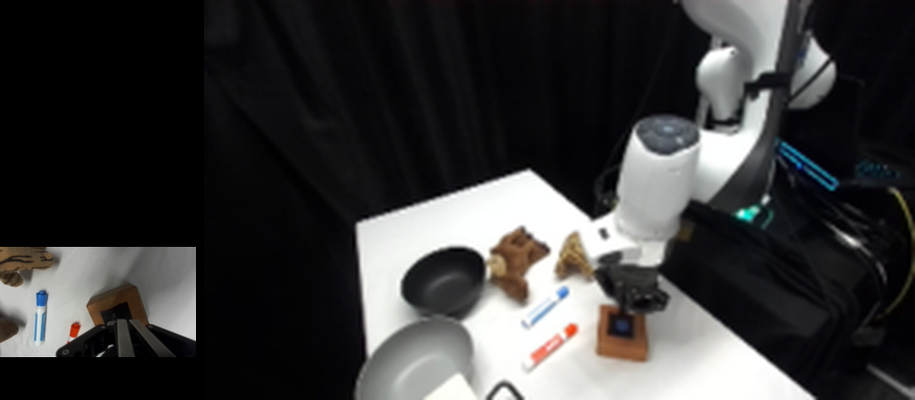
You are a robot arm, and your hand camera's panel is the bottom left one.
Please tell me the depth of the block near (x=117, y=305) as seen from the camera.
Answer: 170 millimetres
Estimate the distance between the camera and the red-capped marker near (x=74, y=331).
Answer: 215 millimetres
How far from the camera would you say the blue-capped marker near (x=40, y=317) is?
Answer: 213 millimetres
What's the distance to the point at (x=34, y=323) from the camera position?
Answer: 233 millimetres
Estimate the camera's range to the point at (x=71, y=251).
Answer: 188 millimetres
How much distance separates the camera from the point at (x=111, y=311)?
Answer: 173 millimetres
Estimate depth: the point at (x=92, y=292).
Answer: 205 millimetres
